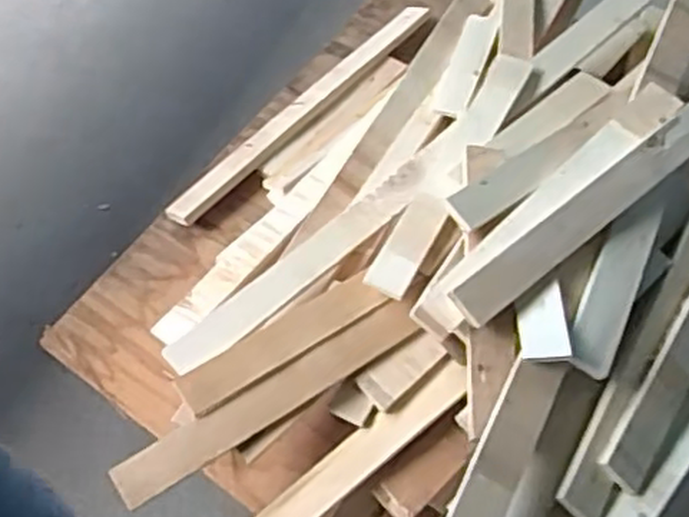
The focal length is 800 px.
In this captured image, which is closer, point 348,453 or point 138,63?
point 348,453

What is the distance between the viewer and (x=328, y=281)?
100.0 centimetres

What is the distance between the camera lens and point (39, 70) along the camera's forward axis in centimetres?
147.9

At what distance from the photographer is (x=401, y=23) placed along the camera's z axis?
137.8 centimetres

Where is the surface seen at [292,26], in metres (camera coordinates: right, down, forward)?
(-0.105, -0.468, 1.591)

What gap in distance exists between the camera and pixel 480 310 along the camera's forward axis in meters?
0.90

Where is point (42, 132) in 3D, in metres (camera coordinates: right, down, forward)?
(-0.563, -0.235, 1.429)

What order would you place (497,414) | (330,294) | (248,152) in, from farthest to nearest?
(248,152) → (330,294) → (497,414)

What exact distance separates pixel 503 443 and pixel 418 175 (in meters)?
0.37

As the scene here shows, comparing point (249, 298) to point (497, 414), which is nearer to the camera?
point (497, 414)

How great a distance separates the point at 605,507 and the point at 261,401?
37.5cm

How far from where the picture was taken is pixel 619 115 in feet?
3.47

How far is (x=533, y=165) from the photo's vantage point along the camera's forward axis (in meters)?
1.02

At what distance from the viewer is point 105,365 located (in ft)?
3.42

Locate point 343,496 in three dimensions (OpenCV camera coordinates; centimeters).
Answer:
(-0.3, 26.1, 89.1)

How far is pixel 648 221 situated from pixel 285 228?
1.497 feet

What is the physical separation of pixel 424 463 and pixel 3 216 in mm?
849

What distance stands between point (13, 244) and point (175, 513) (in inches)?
21.42

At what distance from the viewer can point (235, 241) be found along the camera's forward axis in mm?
1119

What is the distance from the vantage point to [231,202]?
3.911 feet

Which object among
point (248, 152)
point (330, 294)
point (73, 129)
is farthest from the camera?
point (73, 129)

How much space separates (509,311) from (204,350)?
0.35 m

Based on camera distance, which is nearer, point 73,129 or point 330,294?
point 330,294
